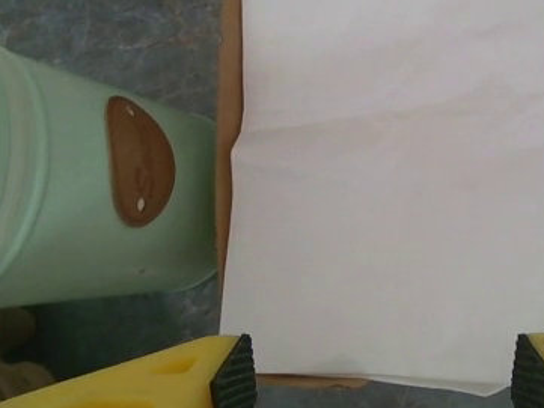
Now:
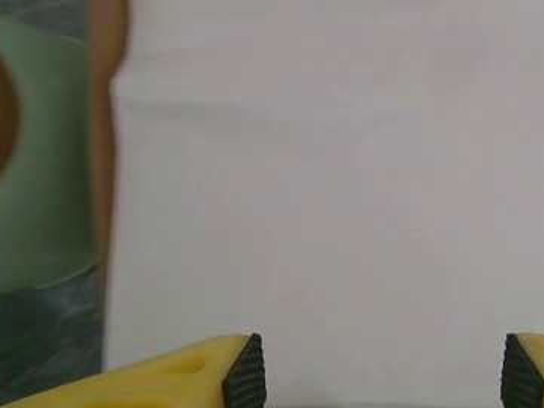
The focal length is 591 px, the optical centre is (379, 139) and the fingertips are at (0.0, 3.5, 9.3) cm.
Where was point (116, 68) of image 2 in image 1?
[235, 142]
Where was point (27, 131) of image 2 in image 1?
[177, 182]
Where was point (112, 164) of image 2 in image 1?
[230, 207]
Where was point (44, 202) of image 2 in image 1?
[184, 229]
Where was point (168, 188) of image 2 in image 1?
[264, 223]
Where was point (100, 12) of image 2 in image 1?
[226, 105]
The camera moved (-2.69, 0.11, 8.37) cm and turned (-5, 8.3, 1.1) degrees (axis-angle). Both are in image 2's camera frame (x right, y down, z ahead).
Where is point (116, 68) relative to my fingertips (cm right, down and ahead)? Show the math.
Match in image 1: (235, 142)
Lens distortion: small
Without the rotation = (235, 142) rotated by (5, -8.3, -1.1) degrees = (139, 93)
Shift in y = 93 − 68 = 25 px
Pixels from centre = 93 − 139 = -46 px
Depth = (focal length × move down − pixels from centre × move ahead) ÷ shift = (591 × 0.11 − (-46) × 8.37) ÷ 25 = (65.01 − (-385.02)) ÷ 25 = 450.03 ÷ 25 = 18.0 cm
Right of the camera = (x − centre x) × depth ÷ focal length = (116 − 379) × 18.0 ÷ 591 = -8.0 cm
Down from the camera = (y − centre y) × depth ÷ focal length = (68 − 139) × 18.0 ÷ 591 = -2.2 cm
Offset = (right, down, depth) − fingertips = (-8.0, -2.2, 18.0) − (0.0, 3.5, 9.3) = (-8.0, -5.7, 8.7) cm
If I closed now, would that point be between the fingertips? no
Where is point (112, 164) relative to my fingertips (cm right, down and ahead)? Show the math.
Match in image 1: (230, 207)
Lens distortion: small
Without the rotation = (230, 207) rotated by (5, -8.3, -1.1) degrees = (137, 161)
Shift in x = 137 − 112 = 25 px
Pixels from centre = 137 − 379 = -242 px
Depth = (focal length × move right − pixels from centre × move ahead) ÷ shift = (591 × (-2.69) − (-242) × 8.37) ÷ 25 = (-1589.79 − (-2025.54)) ÷ 25 = 435.75 ÷ 25 = 17.4 cm
Right of the camera = (x − centre x) × depth ÷ focal length = (112 − 379) × 17.4 ÷ 591 = -7.9 cm
Down from the camera = (y − centre y) × depth ÷ focal length = (164 − 139) × 17.4 ÷ 591 = 0.7 cm
Offset = (right, down, depth) − fingertips = (-7.9, 0.7, 17.4) − (0.0, 3.5, 9.3) = (-7.9, -2.8, 8.1) cm
If I closed now, would that point be between the fingertips? no
